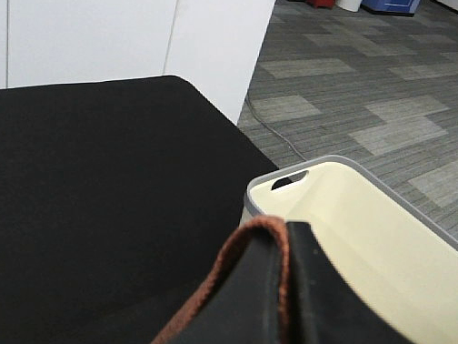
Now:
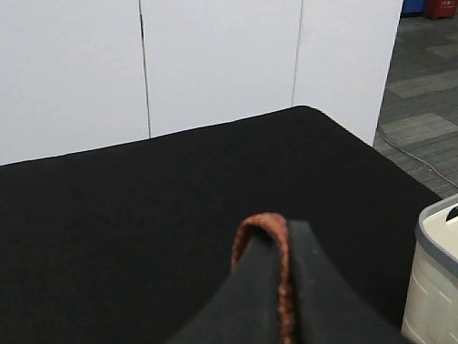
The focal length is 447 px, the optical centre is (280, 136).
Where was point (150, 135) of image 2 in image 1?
[7, 85]
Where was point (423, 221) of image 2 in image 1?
[250, 189]
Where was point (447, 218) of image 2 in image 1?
[272, 188]
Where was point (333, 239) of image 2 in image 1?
[183, 201]
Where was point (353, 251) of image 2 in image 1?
[200, 212]
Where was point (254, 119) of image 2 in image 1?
[121, 82]
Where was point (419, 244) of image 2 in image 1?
[245, 207]
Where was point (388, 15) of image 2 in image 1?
[262, 4]
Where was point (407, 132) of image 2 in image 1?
[275, 110]
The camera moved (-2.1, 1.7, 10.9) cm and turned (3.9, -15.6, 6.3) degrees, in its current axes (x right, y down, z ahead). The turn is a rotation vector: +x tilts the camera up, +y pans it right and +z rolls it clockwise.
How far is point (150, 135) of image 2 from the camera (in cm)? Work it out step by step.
Same point in image 1: (7, 85)
Lens distortion: small
Corrected for the turn = (7, 85) rotated by (-3.9, 15.6, -6.3) degrees = (152, 140)
Parallax in y = 140 - 135 = 5 px, too small to triangulate
Depth by eye ~ 104.6 cm
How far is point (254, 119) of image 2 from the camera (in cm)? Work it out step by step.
Same point in image 1: (121, 82)
Lens distortion: small
Corrected for the turn = (121, 82) rotated by (-3.9, 15.6, -6.3) degrees = (246, 125)
Parallax in x = 246 - 254 = -8 px, too small to triangulate
Depth by eye ~ 113.9 cm
